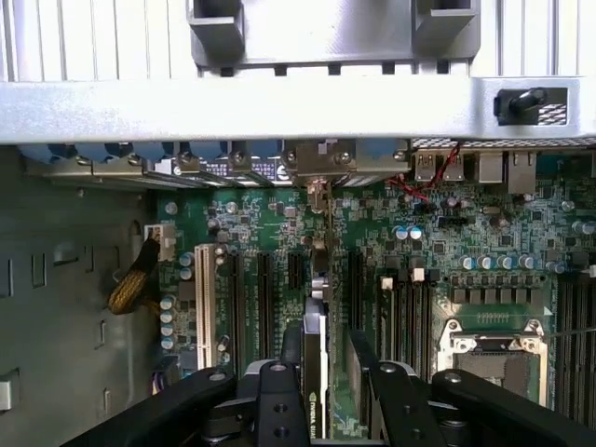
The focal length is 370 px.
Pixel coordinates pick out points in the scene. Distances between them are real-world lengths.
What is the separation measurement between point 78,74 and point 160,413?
0.27 metres

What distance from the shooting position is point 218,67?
0.26 metres

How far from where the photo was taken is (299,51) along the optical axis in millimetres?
260

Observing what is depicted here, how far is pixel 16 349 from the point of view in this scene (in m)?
0.14

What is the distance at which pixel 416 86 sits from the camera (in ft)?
0.32

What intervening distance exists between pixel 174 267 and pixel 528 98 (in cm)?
22.5

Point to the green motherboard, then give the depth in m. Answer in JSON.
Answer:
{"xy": [446, 233], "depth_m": 0.248}

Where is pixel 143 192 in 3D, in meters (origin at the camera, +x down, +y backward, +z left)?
(-0.024, -0.244, 0.102)

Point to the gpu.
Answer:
[317,373]

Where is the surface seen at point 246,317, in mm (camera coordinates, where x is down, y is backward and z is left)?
(62, -254, 35)

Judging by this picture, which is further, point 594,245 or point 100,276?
point 594,245

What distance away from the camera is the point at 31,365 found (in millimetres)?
148

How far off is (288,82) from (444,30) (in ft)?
0.65

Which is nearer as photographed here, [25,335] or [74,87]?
[74,87]

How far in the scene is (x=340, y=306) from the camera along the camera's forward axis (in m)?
0.25

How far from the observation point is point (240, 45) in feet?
0.83

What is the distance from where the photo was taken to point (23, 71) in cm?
26.2

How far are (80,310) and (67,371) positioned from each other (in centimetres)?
2.8

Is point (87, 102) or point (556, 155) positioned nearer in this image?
point (87, 102)
